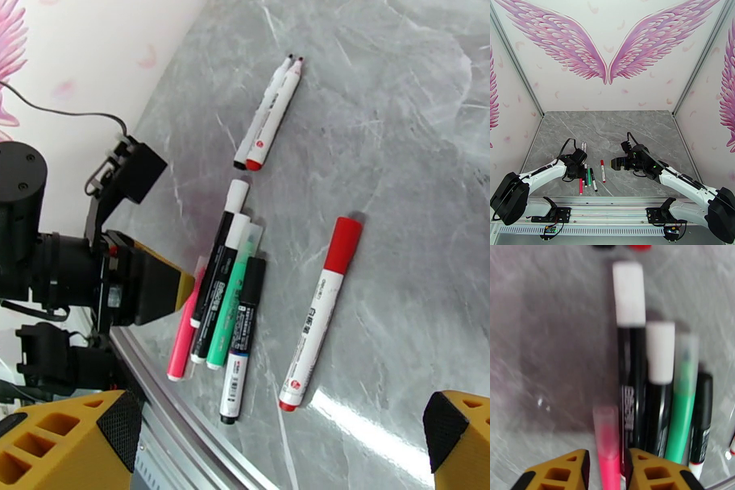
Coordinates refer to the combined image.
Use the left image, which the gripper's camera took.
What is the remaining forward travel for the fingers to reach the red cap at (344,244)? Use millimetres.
About 149 mm.

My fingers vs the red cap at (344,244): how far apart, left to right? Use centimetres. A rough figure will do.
Right 4 cm.

